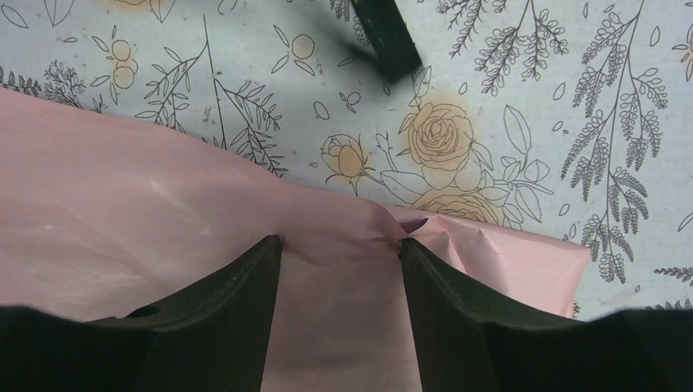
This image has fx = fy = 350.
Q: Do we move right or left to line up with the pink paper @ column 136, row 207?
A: Going by the photo, left.
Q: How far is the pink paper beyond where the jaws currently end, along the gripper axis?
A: Estimated 0.5 inches.
